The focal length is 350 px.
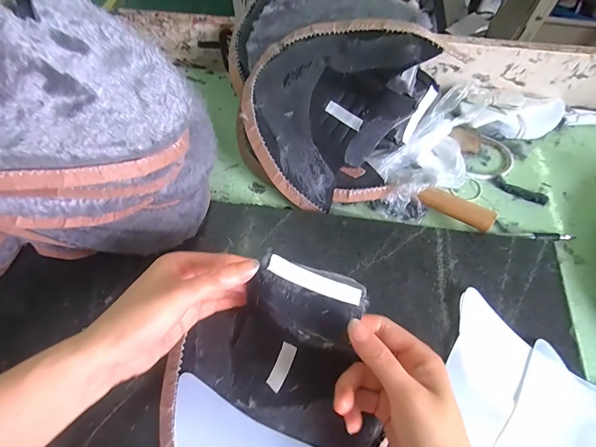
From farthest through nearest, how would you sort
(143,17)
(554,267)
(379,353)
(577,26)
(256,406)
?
(577,26)
(143,17)
(554,267)
(256,406)
(379,353)

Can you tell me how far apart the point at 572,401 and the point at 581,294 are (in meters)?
0.136

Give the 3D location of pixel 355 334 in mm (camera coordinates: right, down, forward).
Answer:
(41, 78, 245)

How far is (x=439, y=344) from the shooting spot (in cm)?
34.1

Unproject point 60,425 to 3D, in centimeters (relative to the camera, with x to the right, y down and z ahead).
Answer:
(-16.0, 13.6, 23.3)

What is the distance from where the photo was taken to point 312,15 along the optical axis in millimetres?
430

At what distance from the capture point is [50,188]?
295 millimetres

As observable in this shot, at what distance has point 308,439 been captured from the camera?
0.284 meters

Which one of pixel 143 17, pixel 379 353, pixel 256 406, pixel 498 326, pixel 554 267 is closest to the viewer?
pixel 379 353

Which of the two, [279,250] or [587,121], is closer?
[279,250]

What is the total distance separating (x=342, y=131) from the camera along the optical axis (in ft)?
1.311

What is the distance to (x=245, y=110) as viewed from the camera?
0.413 metres

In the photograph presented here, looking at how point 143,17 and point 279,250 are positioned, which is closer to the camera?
point 279,250

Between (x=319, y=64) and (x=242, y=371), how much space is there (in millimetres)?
344

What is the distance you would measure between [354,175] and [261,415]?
28.3cm

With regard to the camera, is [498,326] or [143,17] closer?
[498,326]

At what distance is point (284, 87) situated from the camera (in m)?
0.414

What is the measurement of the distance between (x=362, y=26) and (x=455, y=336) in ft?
1.149

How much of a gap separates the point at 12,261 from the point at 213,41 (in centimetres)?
39.6

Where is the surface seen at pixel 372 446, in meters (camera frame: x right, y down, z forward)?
(0.061, 0.182, 0.282)

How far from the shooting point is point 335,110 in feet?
1.311

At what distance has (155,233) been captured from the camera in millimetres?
360
